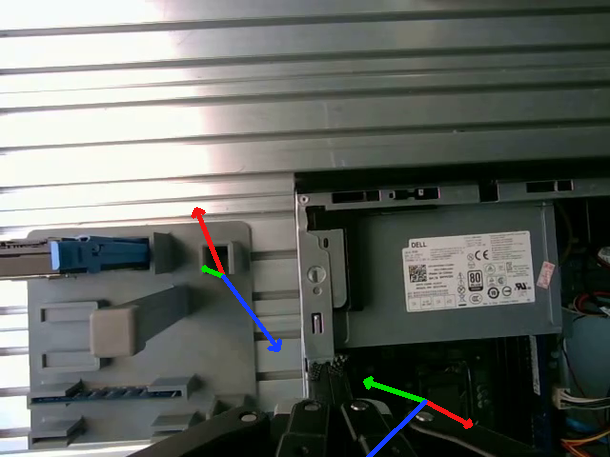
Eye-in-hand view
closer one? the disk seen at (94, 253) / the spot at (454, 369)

the disk seen at (94, 253)

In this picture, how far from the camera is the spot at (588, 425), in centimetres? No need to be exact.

33 cm

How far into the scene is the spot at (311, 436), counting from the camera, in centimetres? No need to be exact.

9 cm

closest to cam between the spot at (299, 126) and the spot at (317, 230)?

the spot at (317, 230)

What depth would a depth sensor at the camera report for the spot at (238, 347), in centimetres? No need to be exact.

37 cm

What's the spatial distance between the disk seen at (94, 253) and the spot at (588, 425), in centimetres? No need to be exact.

43 cm

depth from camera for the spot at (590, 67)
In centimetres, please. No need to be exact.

39 cm

